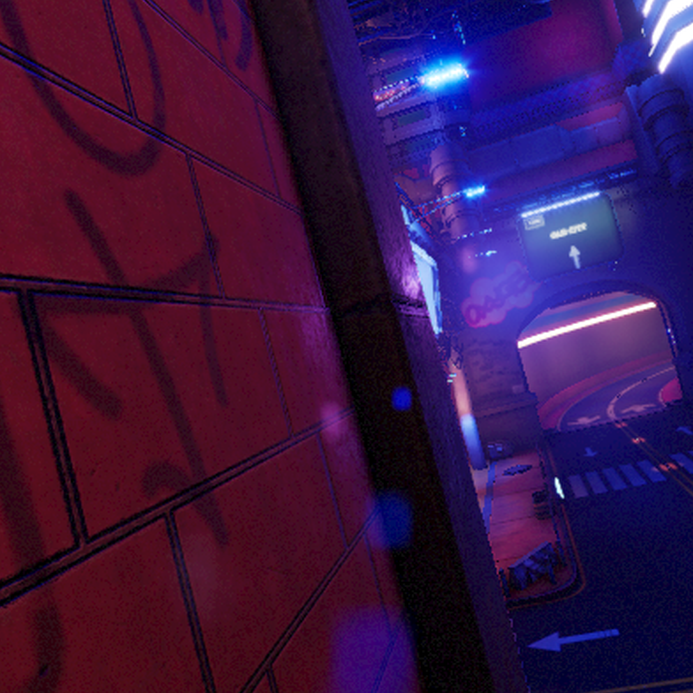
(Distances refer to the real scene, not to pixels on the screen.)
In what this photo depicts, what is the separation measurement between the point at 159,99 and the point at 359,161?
1.31m

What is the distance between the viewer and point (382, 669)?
231cm

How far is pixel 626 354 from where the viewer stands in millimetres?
74404

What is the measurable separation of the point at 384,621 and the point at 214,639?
4.22 feet

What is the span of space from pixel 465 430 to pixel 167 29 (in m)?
43.0

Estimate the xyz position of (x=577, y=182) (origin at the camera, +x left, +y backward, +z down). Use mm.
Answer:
(-19665, -45583, -13912)

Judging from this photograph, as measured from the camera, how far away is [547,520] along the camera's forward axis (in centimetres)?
2819

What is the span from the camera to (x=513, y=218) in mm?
44654

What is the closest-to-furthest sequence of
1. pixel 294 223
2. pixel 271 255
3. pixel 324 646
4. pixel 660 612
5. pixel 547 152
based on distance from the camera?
pixel 324 646
pixel 271 255
pixel 294 223
pixel 660 612
pixel 547 152

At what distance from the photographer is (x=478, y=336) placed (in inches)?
1824

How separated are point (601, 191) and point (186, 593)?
47144mm

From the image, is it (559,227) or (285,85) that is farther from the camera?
(559,227)

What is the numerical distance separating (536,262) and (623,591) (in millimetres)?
29543

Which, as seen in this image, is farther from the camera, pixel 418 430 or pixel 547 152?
pixel 547 152

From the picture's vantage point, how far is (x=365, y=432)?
2829mm

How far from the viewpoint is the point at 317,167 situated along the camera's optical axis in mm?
2853

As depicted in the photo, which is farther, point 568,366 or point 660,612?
point 568,366

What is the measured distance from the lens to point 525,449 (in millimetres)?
45064

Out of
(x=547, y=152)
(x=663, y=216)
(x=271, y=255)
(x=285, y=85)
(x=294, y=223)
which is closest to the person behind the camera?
(x=271, y=255)

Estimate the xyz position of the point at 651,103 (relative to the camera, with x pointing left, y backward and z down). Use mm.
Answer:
(-22873, -39396, -18227)

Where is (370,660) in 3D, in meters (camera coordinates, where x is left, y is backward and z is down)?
(-0.10, -2.22, 1.20)

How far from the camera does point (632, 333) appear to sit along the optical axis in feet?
247

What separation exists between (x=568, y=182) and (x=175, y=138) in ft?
164
